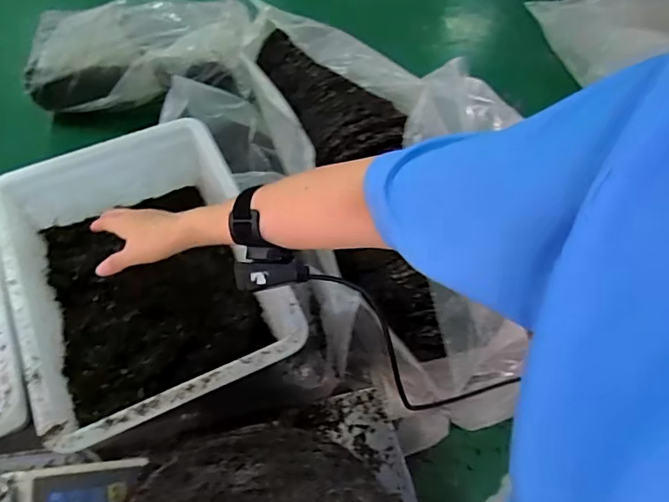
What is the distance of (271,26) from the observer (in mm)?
941

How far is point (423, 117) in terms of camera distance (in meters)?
0.765

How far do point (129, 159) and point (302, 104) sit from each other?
0.326 meters

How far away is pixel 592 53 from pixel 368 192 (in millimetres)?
2085

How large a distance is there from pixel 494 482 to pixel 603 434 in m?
1.097

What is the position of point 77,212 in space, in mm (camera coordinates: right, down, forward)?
(-355, -53, 686)

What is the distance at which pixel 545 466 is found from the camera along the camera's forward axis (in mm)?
299

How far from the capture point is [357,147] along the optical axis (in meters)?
0.787

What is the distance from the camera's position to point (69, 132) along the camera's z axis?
69.15 inches

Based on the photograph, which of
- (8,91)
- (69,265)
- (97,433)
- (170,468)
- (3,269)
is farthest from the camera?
(8,91)

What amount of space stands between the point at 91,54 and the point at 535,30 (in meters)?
1.619

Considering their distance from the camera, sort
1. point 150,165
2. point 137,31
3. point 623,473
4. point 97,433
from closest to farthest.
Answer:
point 623,473, point 97,433, point 150,165, point 137,31

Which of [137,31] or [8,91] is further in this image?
[8,91]

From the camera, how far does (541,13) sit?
6.764 feet

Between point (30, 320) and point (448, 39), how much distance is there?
2.065m

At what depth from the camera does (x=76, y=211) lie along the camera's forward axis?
0.683 m

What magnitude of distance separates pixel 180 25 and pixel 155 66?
156mm

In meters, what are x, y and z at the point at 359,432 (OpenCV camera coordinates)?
(0.033, 0.241, 0.688)

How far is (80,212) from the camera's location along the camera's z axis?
690 mm

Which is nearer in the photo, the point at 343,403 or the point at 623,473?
the point at 623,473

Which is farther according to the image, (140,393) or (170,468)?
(140,393)

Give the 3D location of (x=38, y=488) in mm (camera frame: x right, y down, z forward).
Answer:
(-246, 198, 411)

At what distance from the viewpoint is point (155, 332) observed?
575mm
